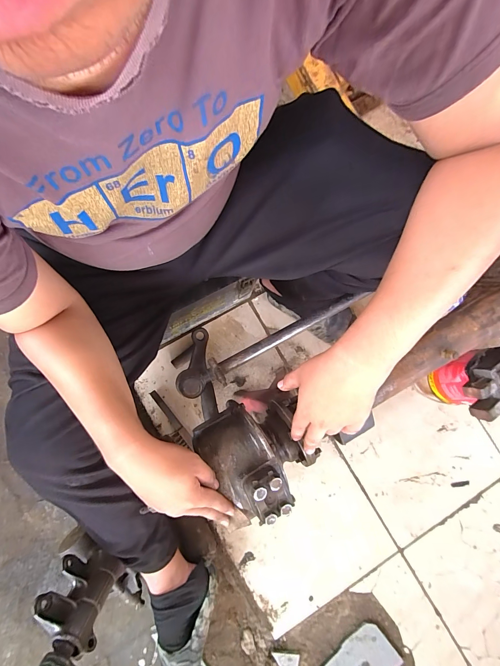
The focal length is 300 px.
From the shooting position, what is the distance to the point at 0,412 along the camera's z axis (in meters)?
0.685

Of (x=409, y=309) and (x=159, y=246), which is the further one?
(x=159, y=246)

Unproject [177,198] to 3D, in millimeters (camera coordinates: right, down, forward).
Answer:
(-81, -142, 327)

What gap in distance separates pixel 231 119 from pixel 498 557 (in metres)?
1.126

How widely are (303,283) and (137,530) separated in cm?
58.6

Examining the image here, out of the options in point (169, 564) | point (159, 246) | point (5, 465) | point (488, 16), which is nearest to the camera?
point (488, 16)

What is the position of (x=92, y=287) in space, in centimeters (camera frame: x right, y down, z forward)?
(-24.9, -6.8, 45.3)

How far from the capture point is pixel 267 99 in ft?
0.930

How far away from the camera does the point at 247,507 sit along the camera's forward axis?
1.327ft

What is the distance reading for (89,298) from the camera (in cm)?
45.2

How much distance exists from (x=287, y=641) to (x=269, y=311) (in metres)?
0.841

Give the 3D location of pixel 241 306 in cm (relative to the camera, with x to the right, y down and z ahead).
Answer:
(-3.0, -7.0, 85.6)

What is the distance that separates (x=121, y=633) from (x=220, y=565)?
0.860 ft

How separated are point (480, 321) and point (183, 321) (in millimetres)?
589

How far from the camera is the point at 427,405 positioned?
33.74 inches

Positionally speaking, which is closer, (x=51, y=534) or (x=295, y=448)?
(x=295, y=448)

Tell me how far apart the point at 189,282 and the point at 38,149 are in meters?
0.318

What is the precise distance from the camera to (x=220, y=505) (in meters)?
0.382

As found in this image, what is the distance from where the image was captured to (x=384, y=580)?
727 millimetres

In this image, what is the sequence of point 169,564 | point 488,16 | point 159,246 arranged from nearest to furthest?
point 488,16 → point 159,246 → point 169,564

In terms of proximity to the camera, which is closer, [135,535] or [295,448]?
[295,448]

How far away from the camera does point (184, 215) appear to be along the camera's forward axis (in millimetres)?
376

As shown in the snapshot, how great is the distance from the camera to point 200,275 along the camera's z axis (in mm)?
520
